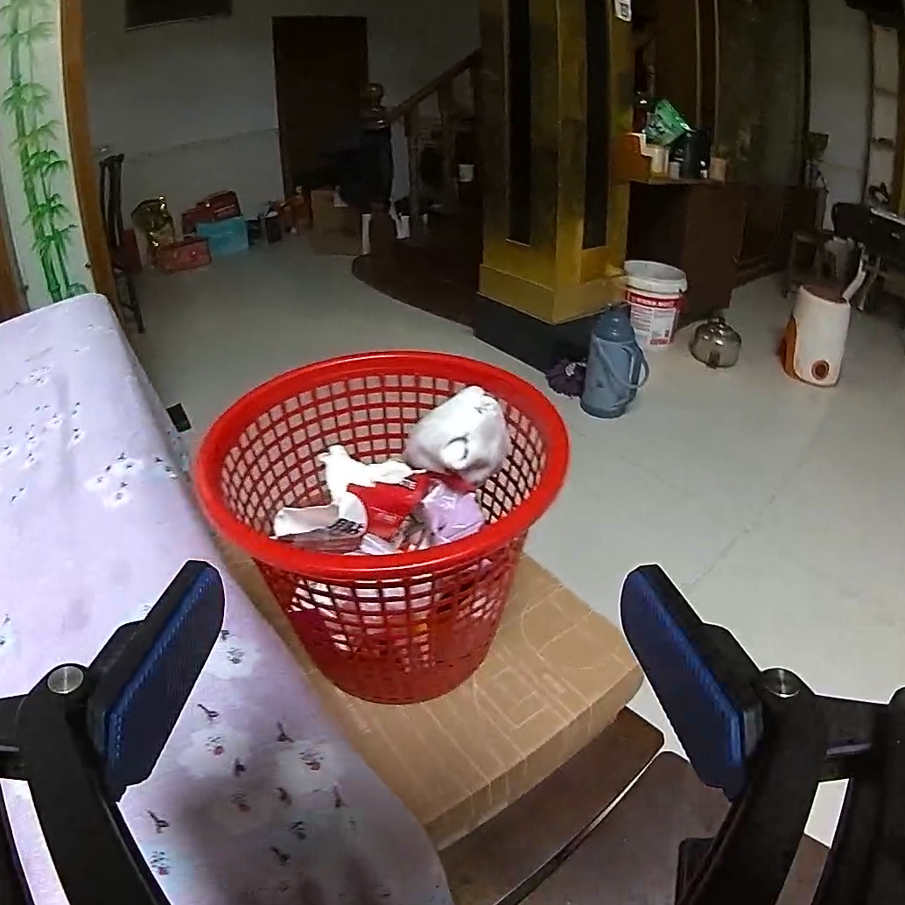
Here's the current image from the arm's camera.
As the camera sees it, getting the basket located at (400, 626) to the white bucket located at (653, 286) takes a move of 982 mm right, 658 mm up and 1810 mm forward.
Compared with the cardboard box located at (459, 756), the white bucket located at (653, 286) sits to the right in the photo.
Moving the cardboard box located at (459, 756) over to the blue flask located at (619, 369) requires a horizontal shift in the frame to the right.
the cardboard box located at (459, 756) is the destination; in depth from the camera, the blue flask located at (619, 369) goes closer
Along the image's vertical axis, the cardboard box located at (459, 756) is displaced from the white bucket located at (653, 286) in this direction: down.
